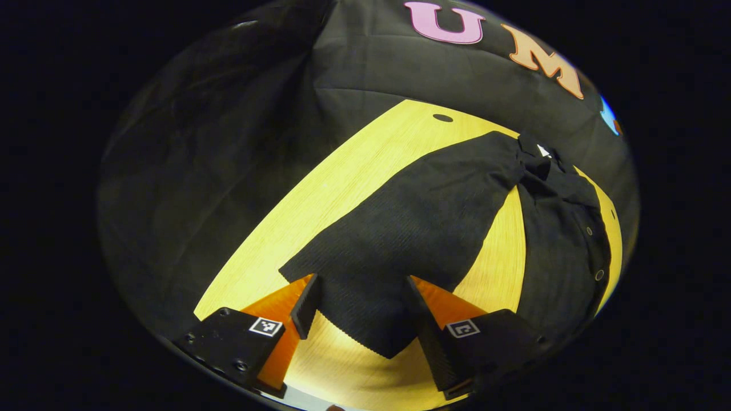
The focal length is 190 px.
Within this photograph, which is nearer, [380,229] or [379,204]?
[380,229]

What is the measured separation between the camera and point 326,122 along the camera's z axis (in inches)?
28.78

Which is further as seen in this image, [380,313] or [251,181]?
[251,181]

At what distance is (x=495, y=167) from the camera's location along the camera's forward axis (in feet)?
0.701

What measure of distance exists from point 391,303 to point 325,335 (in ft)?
0.197

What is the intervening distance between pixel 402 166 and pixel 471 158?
0.113m

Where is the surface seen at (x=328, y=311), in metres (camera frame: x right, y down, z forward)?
(-0.029, 0.091, 0.116)

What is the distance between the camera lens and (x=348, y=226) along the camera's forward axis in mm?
168

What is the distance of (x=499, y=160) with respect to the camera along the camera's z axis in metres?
0.228

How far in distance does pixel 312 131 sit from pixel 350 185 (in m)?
0.624

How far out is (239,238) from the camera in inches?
17.67

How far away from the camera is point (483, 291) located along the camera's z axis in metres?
0.120

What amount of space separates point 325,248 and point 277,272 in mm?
53

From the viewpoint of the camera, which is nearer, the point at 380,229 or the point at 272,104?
the point at 380,229

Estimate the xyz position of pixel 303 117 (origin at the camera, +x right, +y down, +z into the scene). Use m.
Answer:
(-0.248, -0.409, 0.606)

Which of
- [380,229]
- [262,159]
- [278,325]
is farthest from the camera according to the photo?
[262,159]

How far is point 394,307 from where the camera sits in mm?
119

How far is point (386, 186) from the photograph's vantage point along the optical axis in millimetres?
202

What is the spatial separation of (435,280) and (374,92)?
0.718 meters

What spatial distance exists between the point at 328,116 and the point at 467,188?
0.735 meters

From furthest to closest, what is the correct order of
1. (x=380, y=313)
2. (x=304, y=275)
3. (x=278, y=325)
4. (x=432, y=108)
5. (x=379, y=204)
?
(x=432, y=108)
(x=379, y=204)
(x=304, y=275)
(x=380, y=313)
(x=278, y=325)

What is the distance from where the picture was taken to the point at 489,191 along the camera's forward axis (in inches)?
7.61

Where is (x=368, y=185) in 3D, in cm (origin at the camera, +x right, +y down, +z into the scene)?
(0.3, -2.9, 20.8)
